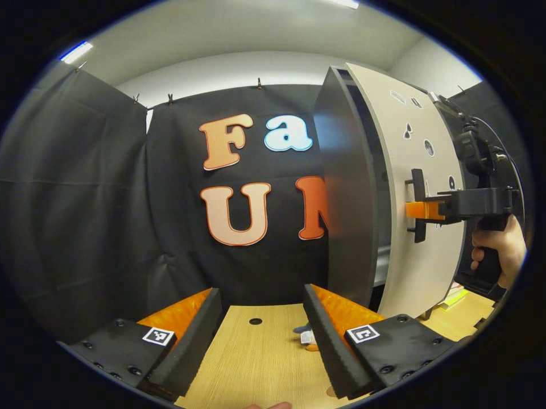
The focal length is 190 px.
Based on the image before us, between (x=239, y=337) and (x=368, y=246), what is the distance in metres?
0.630

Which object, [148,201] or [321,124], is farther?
[148,201]

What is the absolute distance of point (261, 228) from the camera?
2.814 feet

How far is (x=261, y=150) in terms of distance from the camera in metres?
0.863

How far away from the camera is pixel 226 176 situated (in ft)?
2.813

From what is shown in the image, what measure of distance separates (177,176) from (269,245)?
24.33 inches

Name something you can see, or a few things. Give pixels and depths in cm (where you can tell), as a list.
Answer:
- tall dark cabinet [348,199]: 46.7 cm
- handle [419,184]
- wooden table [260,364]

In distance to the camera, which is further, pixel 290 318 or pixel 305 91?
pixel 305 91

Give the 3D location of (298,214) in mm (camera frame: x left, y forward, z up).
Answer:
(-121, 854, -52)

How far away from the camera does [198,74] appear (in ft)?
2.765

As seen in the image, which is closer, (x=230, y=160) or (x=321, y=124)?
(x=321, y=124)

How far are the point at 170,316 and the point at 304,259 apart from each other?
0.837 metres

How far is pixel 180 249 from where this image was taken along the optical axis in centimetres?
84.2

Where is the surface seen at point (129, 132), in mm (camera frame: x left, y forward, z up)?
(764, 692, 451)

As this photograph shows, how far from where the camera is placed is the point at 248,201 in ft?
2.811

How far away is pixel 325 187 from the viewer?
2.762 ft

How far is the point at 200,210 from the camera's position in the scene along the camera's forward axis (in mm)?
859

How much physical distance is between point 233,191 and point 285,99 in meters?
0.661
